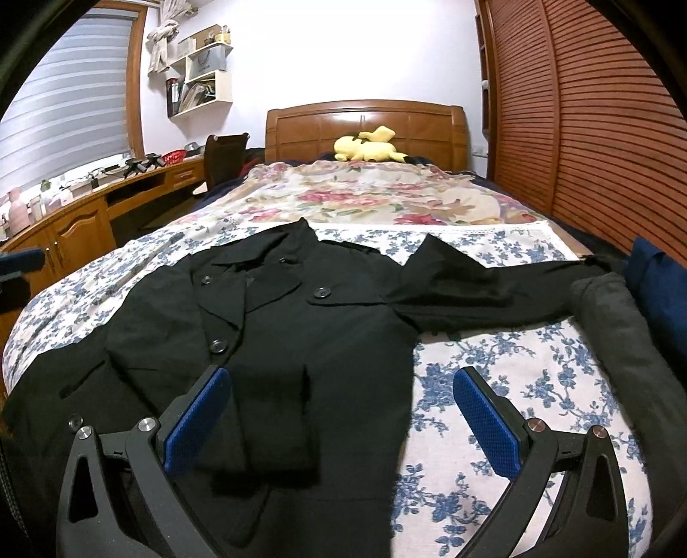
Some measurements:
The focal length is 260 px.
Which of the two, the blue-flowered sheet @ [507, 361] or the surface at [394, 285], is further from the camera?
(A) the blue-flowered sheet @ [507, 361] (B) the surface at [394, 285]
B

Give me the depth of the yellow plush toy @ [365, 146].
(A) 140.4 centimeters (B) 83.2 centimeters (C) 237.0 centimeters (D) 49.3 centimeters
A

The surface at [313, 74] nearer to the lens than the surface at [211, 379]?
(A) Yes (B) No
B

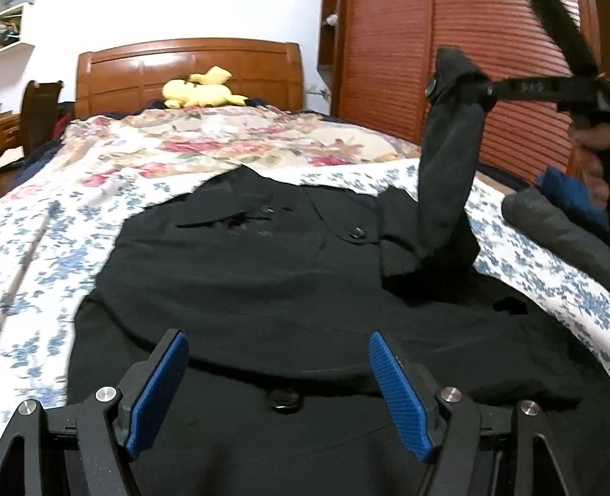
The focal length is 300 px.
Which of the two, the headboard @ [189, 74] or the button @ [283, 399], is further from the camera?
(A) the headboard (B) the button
A

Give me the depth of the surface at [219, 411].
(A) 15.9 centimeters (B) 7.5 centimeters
A

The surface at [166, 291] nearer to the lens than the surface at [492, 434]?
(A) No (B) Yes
A

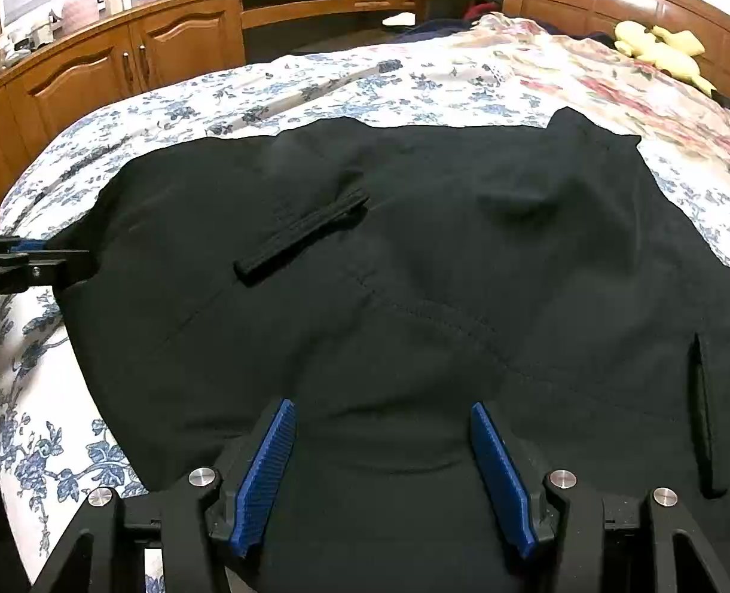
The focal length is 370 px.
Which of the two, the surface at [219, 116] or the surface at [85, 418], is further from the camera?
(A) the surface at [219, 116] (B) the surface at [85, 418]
A

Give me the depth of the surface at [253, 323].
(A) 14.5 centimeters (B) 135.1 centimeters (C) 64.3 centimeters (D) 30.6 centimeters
A

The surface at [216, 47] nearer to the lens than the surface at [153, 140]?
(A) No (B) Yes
A

